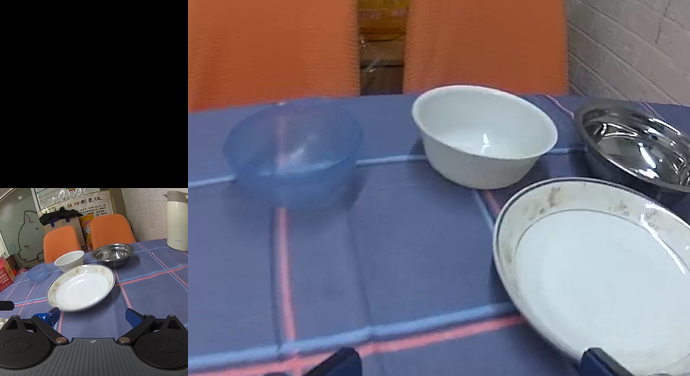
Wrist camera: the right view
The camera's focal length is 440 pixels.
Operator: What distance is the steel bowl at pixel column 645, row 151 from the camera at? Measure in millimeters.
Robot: 410mm
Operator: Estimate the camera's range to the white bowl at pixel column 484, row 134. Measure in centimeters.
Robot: 37.7cm
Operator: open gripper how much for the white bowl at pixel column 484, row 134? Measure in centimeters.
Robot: 10.7cm
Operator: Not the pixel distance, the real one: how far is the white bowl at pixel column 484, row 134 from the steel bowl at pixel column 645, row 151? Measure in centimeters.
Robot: 16.2cm
